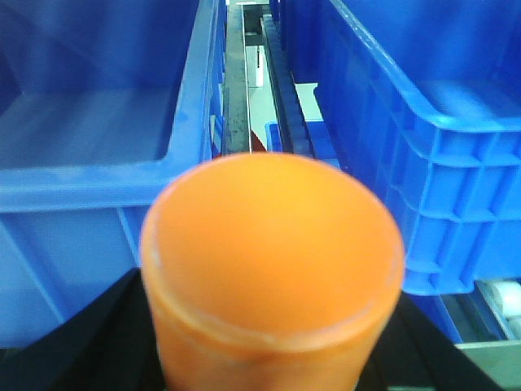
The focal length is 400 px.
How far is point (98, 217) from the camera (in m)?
0.215
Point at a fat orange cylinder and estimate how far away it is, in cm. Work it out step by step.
Pixel: (273, 245)
Opposite edges: (142, 271), (404, 271)
Apparent size = 404 - 142 = 262 px
Actual size ~ 4.6 cm
Depth = focal length * actual size / apparent size = 400 * 4.6 / 262 = 7.0 cm
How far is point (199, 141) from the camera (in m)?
0.221
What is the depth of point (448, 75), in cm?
66.3
